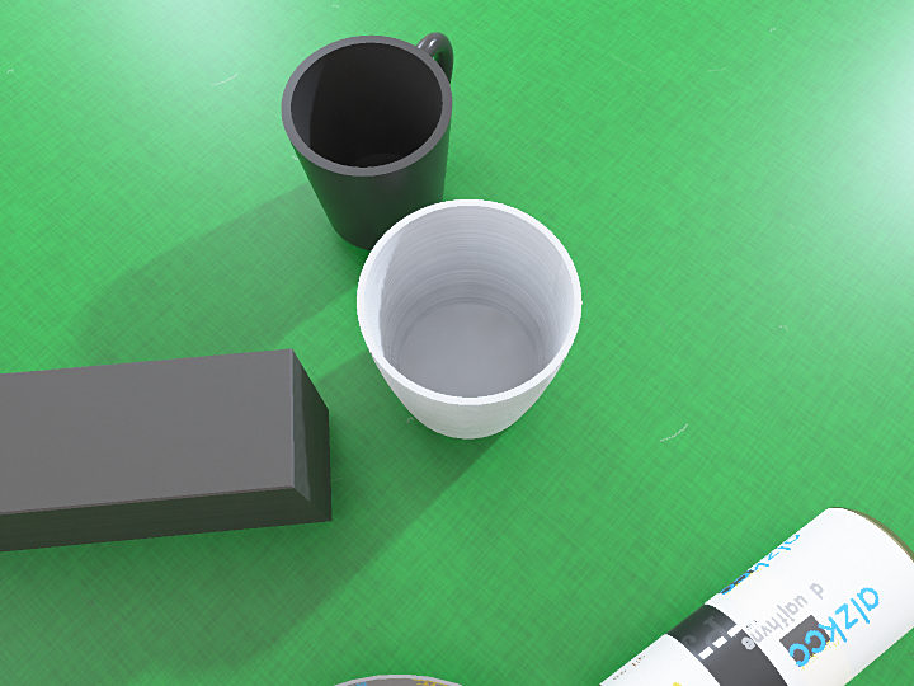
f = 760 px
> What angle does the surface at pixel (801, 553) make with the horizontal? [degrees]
56 deg
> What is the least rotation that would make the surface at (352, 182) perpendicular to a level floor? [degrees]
3 deg
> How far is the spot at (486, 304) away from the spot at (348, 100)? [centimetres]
12 cm
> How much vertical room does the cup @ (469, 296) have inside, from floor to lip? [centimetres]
8 cm
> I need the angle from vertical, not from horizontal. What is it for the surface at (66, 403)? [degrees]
90 deg
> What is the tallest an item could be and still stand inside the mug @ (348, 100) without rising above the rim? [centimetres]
8 cm
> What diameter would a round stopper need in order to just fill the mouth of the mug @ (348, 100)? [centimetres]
7 cm
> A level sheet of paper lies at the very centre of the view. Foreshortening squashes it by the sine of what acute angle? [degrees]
69 deg
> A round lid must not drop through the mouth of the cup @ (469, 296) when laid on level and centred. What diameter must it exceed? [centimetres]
8 cm
